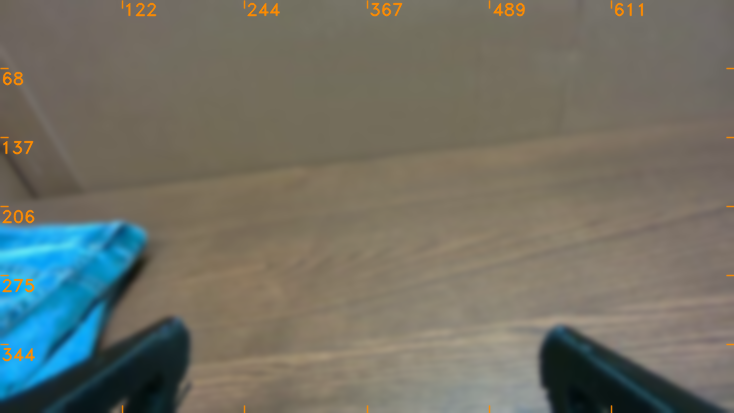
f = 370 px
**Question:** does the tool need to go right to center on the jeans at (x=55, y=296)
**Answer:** no

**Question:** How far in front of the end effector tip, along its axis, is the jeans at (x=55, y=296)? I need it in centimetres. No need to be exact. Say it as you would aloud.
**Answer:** seventeen centimetres

